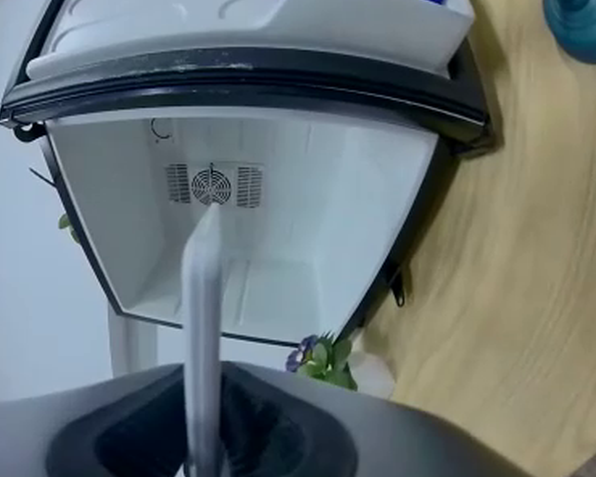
what is distance of the spot at (x=87, y=244) to the camera
27 centimetres
dist the spot at (x=78, y=187) to the spot at (x=292, y=134)?
34 centimetres
Range to the spot at (x=78, y=187)?
22 centimetres
